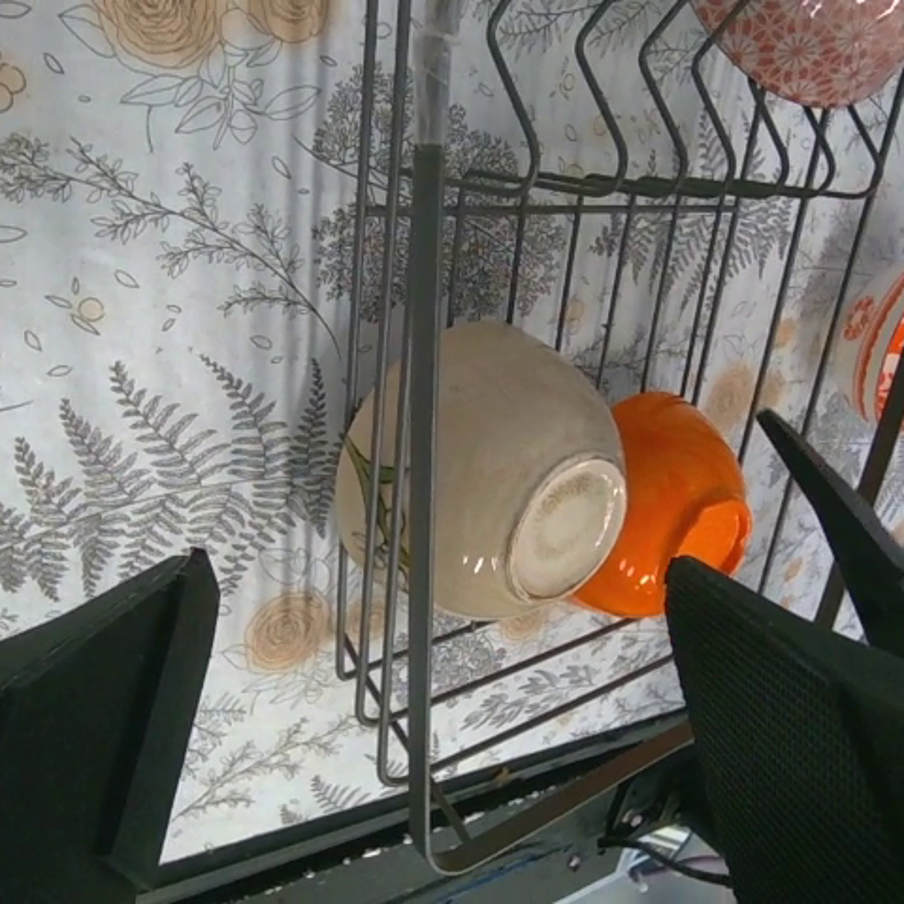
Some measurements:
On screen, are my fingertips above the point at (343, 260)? no
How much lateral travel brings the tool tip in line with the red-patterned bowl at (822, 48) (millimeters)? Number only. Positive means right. +126
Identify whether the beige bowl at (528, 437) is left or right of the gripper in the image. right
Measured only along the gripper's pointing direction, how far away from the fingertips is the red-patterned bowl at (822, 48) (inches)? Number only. 7.7
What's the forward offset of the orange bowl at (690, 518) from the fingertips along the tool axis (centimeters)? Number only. 12.5
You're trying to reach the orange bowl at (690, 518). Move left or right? right
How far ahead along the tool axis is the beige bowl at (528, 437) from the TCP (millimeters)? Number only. 95
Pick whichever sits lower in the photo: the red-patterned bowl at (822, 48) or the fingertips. the fingertips
